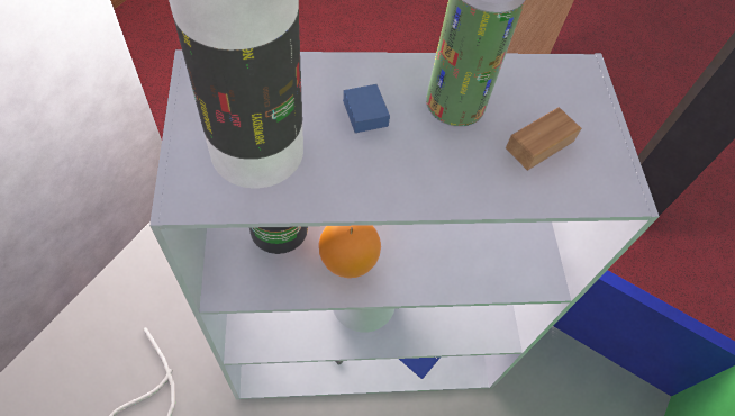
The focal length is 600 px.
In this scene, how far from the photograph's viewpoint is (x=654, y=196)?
177.9 centimetres

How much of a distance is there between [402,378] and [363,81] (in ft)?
1.87

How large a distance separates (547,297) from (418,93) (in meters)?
0.27

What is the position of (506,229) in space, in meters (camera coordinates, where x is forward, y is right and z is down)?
(0.686, 0.158, 0.025)

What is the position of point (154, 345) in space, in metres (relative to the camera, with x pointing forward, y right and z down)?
(0.957, -0.337, 0.218)

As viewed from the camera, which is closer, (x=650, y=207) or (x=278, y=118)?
(x=278, y=118)

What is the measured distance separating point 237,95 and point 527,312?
534 mm

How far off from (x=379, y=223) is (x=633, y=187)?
0.714ft

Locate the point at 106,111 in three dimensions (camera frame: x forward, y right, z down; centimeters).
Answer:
(125.0, -54.3, -20.0)

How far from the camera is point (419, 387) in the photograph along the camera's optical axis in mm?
952

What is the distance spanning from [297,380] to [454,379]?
24.9 cm

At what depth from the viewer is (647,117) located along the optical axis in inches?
85.97

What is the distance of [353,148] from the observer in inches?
19.82

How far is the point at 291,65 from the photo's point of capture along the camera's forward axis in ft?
1.27

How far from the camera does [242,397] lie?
0.93 metres

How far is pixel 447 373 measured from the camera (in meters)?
0.97

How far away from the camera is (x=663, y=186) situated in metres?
1.73

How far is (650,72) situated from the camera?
7.551 feet

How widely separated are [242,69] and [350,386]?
27.10 inches
